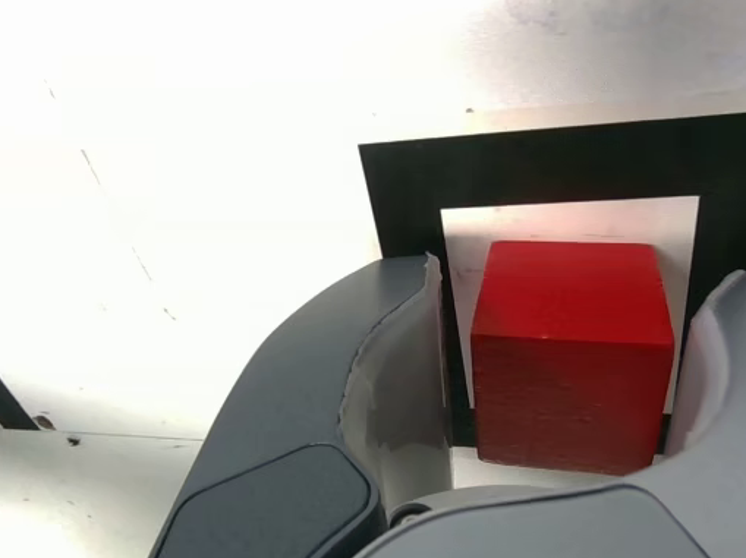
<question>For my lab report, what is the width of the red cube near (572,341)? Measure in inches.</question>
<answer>Close to 1.6 inches.</answer>
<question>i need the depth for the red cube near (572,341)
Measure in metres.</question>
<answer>0.114 metres, roughly.</answer>
